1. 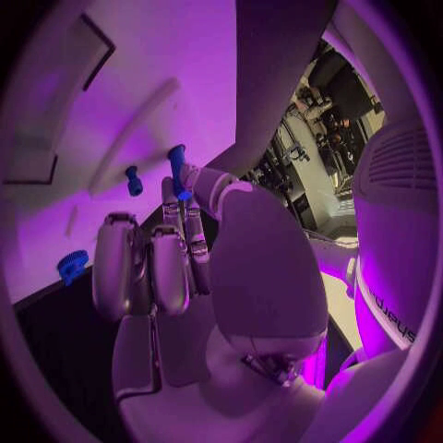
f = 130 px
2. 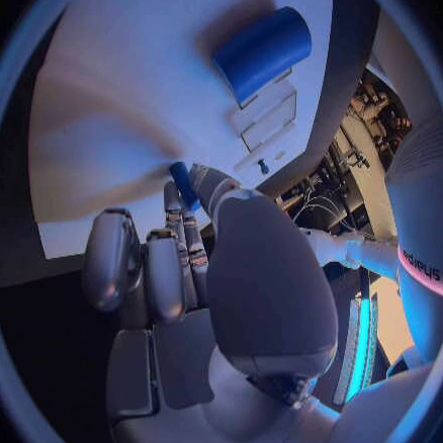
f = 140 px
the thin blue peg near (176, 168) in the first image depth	0.116 m
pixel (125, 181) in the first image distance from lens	0.104 m
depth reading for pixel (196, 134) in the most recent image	0.123 m
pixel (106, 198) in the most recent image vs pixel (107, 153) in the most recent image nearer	pixel (107, 153) in the most recent image
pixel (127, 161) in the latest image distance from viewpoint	0.100 m
